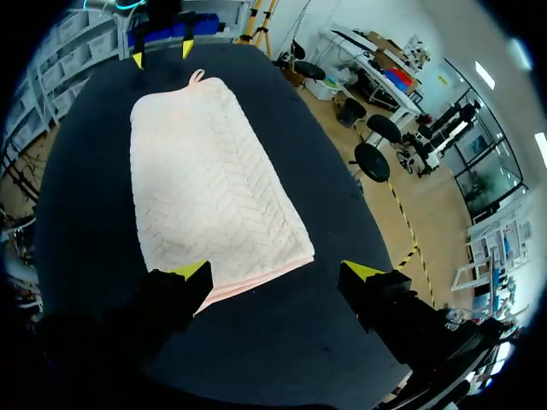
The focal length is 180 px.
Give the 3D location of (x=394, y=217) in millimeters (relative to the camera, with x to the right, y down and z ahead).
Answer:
(1072, 128, 1405)

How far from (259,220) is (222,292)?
0.308 ft

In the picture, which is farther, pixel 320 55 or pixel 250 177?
pixel 320 55

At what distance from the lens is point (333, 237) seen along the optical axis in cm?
26.6

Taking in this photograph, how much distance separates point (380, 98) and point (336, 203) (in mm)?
3037

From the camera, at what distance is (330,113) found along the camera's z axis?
1.732 meters

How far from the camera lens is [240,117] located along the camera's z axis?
25.1 cm

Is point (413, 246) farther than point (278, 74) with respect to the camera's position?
Yes

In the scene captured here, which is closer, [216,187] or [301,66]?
[216,187]

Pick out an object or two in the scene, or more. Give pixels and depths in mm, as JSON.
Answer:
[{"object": "towel", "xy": [209, 183], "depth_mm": 215}]

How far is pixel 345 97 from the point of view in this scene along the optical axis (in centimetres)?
201.6

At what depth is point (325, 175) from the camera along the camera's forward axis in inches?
12.30

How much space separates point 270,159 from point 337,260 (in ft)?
0.630

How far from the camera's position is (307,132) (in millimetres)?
347

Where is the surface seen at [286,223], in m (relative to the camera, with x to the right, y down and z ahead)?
(0.011, 0.024, 0.214)

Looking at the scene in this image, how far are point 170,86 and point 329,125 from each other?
1.603 metres

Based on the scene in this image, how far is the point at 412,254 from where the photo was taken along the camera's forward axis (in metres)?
1.299

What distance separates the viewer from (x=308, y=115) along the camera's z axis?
37.6cm
